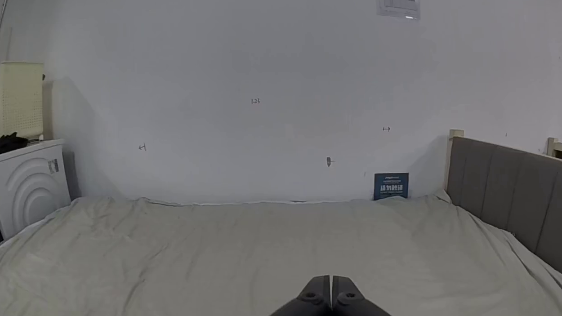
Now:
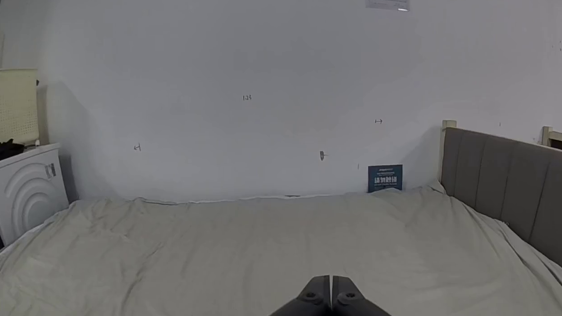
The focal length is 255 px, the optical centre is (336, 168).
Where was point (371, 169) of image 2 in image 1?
[377, 176]
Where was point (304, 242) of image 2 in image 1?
[310, 247]
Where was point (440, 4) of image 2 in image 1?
[450, 14]
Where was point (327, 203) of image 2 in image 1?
[333, 209]
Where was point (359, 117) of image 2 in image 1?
[367, 124]
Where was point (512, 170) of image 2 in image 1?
[519, 180]
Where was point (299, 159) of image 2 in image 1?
[305, 165]
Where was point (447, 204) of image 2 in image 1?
[453, 213]
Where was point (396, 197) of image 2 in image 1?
[402, 205]
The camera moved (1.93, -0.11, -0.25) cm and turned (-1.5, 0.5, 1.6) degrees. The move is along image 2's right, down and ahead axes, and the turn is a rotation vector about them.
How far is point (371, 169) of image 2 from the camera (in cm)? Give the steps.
In image 1: (377, 176)
Lens distortion: small
Corrected for the turn = (377, 176) rotated by (1.5, -0.5, -1.6) degrees = (375, 168)
Parallax in x = 375 − 371 = 4 px, too small to triangulate
Estimated depth ≈ 122.1 cm
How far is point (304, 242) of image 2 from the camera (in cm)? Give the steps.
In image 1: (310, 247)
Lens distortion: small
Corrected for the turn = (310, 247) rotated by (1.5, -0.5, -1.6) degrees = (310, 241)
Parallax in x = 310 − 304 = 6 px, too small to triangulate
Estimated depth ≈ 73.4 cm
